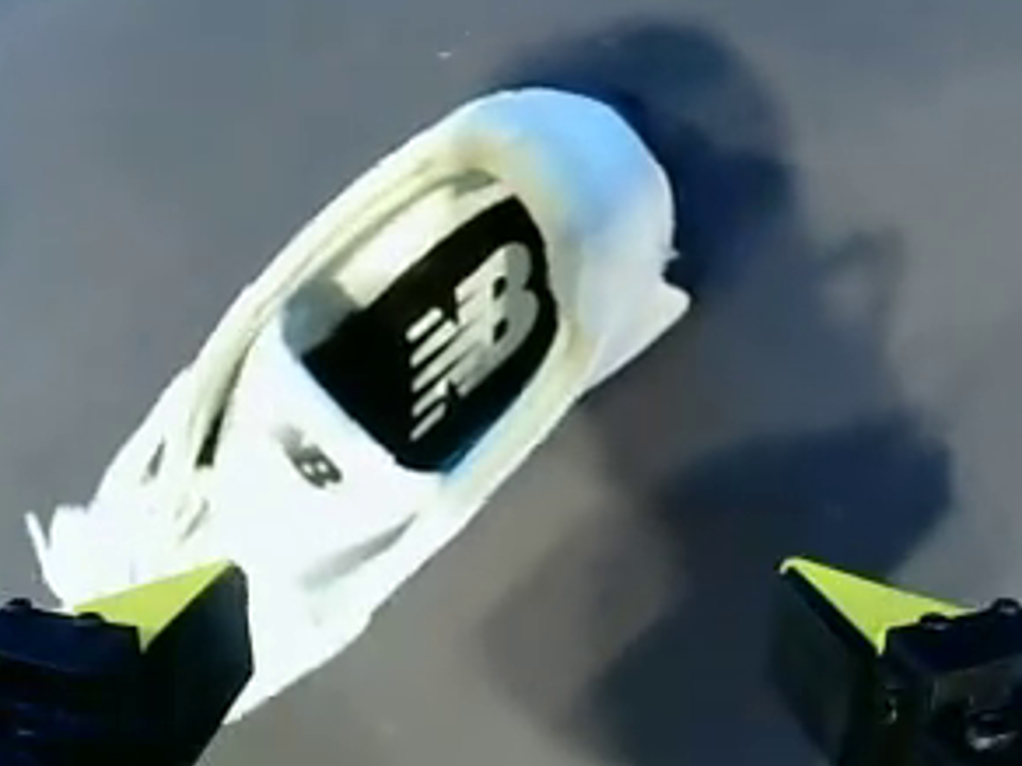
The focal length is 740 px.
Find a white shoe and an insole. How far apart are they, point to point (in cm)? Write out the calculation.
White shoe: pixel (477, 278), depth ≈ 20.3 cm
Insole: pixel (432, 362), depth ≈ 20.5 cm
Gap in the image plane ≈ 2.7 cm
Depth gap = 20.5 − 20.3 = 0.2 cm
Straight-line distance = √(gap in the image plane² + depth gap²) = √(2.7² + 0.2²) = 2.7 cm
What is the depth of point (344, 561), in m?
0.168
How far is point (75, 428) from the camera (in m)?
0.278
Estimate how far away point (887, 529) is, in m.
0.238
